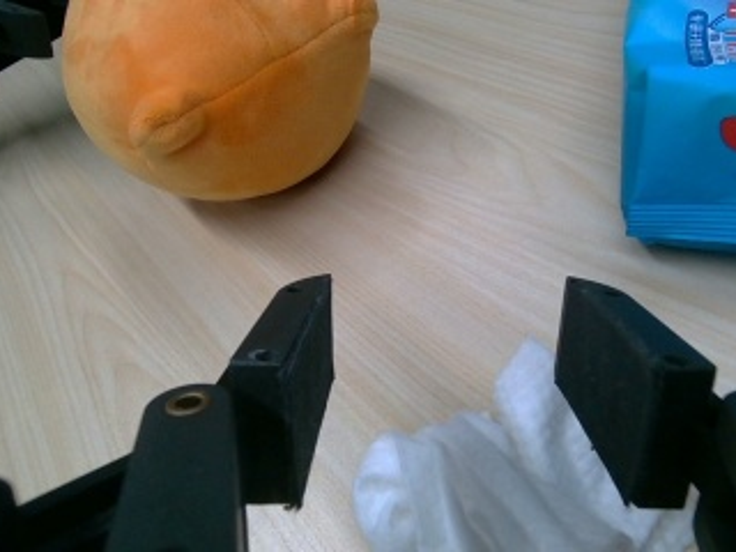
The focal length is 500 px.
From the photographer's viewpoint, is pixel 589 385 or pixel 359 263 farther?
pixel 359 263

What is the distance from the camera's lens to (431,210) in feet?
0.702

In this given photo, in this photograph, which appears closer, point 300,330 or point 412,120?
point 300,330

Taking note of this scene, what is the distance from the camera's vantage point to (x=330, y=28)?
192mm

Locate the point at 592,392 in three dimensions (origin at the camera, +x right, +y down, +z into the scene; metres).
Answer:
(0.038, 0.020, 0.083)

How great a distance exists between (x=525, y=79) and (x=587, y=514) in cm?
20.6

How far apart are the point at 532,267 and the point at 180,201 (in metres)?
0.190

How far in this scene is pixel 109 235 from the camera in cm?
27.5

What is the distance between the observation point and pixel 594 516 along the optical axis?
0.408ft

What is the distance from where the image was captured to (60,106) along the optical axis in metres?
0.404

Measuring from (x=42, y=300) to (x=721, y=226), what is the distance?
0.290m

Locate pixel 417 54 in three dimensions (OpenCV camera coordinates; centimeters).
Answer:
(3.0, -13.3, 29.7)

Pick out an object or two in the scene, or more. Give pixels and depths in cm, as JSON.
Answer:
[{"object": "tissue wad", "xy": [486, 484], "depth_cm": 13.6}, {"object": "plush", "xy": [221, 93], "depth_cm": 18.7}]

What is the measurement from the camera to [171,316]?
0.222 meters

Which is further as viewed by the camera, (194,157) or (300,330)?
(194,157)

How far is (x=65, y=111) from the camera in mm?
395

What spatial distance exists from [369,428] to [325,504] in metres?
0.026

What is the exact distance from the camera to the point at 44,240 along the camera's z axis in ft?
0.951
